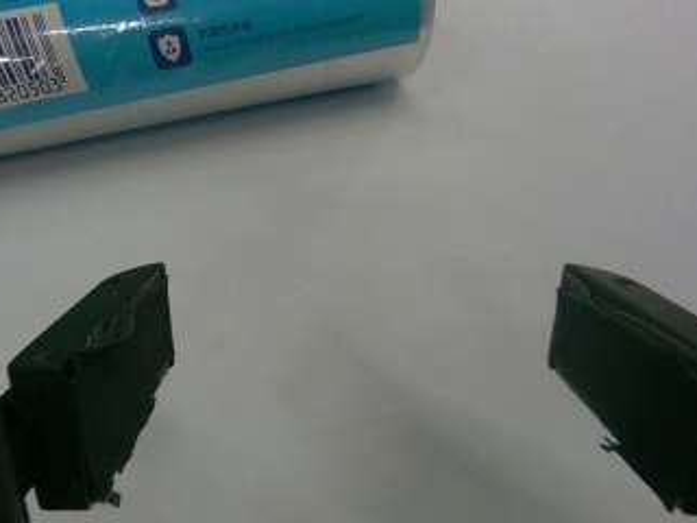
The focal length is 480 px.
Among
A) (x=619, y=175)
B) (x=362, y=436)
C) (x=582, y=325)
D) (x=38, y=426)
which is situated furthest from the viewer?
(x=619, y=175)

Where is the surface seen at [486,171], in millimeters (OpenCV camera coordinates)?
(52, -34, 182)

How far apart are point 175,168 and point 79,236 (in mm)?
41

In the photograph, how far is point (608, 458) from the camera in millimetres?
129

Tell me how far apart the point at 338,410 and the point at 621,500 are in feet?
0.246

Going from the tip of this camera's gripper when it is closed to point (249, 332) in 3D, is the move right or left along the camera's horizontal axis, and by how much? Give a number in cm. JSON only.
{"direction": "left", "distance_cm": 3.1}

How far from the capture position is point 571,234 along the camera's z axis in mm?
169

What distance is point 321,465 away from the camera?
12.1 cm

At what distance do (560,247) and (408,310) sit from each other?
0.060 m

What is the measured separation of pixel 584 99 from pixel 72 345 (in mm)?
220

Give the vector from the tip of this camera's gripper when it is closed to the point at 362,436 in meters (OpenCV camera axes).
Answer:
(0.002, 0.040, 0.013)

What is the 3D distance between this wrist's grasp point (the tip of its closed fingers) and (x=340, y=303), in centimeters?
3.5

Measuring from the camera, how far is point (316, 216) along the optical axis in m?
0.164

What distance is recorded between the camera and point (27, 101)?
0.465 ft

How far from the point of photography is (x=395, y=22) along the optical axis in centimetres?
16.5

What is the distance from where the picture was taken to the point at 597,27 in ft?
0.799

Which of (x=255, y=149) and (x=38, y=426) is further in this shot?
(x=255, y=149)

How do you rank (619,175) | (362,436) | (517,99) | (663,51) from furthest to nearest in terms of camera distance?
(663,51)
(517,99)
(619,175)
(362,436)

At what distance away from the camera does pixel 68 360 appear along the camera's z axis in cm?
6.1

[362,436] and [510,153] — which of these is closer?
[362,436]

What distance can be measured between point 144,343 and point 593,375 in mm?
78

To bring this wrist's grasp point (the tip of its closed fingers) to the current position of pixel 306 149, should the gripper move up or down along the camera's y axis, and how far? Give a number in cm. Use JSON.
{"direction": "up", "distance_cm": 4.9}

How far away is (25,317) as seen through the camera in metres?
0.136

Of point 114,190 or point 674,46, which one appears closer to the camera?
point 114,190

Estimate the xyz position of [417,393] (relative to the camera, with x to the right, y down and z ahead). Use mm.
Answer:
(19, 37, 134)

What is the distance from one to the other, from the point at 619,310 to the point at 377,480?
73mm

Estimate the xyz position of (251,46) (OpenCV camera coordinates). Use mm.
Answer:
(-32, -71, 155)
